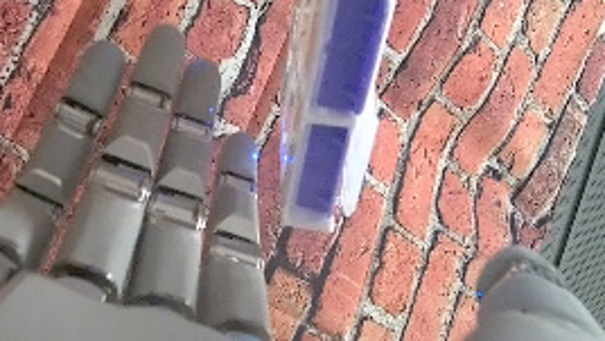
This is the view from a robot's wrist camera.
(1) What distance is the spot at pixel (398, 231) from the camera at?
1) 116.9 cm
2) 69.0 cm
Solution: 2) 69.0 cm
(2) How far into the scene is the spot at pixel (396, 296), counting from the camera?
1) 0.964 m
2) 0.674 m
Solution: 2) 0.674 m
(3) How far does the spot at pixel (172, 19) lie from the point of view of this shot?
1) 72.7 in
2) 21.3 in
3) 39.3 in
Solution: 2) 21.3 in
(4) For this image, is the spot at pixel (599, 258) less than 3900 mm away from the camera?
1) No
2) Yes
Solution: 2) Yes
